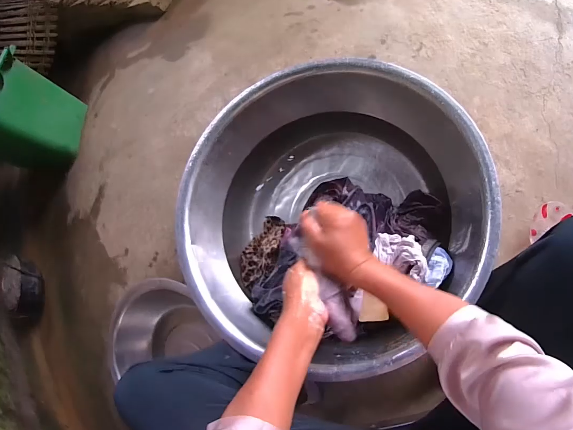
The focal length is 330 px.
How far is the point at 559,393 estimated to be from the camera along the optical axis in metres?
0.171

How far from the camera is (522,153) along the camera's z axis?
2.190 feet

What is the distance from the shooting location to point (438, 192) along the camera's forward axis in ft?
2.218

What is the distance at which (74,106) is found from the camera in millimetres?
1200

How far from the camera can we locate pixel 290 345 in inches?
14.75

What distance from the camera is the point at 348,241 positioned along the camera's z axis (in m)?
0.431

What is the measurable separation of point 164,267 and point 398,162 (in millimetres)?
693

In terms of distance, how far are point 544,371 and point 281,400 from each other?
0.288m

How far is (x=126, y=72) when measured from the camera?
1.205m

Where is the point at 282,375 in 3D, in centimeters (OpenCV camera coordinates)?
(-1.0, 18.7, 35.2)

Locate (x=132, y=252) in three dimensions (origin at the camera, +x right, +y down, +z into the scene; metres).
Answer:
(-0.480, 0.113, 0.925)

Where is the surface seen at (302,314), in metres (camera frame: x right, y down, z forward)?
(0.018, 0.126, 0.401)

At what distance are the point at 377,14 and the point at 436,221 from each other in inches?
27.80

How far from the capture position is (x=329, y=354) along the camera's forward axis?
22.82 inches

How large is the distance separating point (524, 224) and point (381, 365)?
1.645 ft

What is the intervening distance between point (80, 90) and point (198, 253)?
1.277m

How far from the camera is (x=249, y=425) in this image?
30.7 centimetres

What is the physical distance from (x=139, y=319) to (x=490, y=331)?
2.674ft
